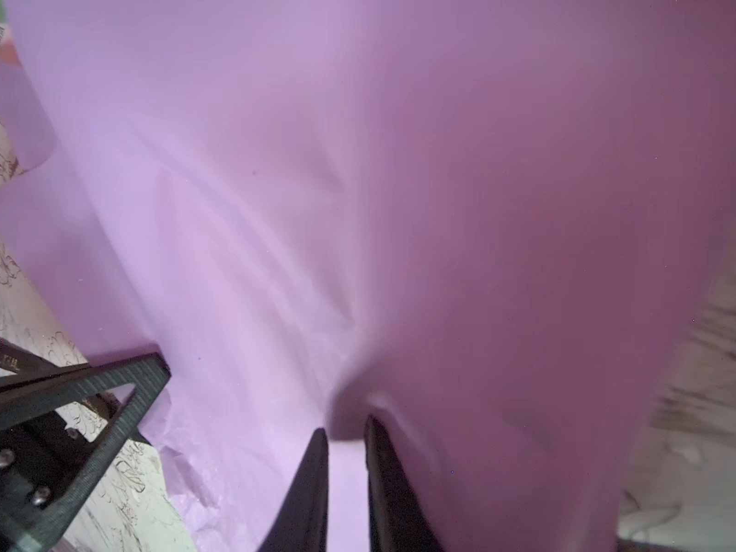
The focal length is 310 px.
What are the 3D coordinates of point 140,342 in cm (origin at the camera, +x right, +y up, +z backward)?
(-10.9, -3.0, -14.1)

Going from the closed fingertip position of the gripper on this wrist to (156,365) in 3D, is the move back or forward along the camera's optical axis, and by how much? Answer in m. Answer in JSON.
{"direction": "forward", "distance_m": 0.046}

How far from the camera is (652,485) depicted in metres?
0.08

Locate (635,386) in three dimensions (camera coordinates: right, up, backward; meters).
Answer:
(0.058, -0.022, -0.072)

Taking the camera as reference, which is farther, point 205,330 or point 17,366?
point 17,366

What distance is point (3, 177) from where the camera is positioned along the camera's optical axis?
0.20m

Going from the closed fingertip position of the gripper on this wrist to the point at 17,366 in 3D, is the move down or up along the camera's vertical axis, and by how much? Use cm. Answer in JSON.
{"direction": "down", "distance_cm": 3.7}

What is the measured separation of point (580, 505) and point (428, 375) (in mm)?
46

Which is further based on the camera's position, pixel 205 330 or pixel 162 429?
pixel 162 429

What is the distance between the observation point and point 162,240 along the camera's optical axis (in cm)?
10.1

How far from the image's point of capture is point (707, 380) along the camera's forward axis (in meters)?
0.07

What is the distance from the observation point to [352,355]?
0.10 metres

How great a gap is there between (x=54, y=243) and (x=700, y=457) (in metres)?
0.21

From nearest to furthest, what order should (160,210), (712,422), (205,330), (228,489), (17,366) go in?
(712,422) → (160,210) → (205,330) → (228,489) → (17,366)

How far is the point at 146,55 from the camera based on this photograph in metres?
0.07

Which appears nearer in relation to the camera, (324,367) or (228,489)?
(324,367)

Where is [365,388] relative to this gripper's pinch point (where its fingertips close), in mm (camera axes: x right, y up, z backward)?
(7, 16, -2)

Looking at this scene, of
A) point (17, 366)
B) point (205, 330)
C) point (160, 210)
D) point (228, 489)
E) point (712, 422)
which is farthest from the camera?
point (17, 366)

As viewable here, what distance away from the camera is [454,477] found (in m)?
0.09

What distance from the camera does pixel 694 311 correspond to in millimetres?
65

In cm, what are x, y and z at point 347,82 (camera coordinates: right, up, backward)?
(-0.5, 4.0, -6.7)

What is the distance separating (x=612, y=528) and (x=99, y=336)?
0.20 meters

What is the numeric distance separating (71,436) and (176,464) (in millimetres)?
54

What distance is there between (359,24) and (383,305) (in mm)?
62

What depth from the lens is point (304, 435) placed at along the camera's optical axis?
4.46 inches

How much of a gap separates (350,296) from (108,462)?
0.15m

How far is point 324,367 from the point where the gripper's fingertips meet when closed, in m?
0.02
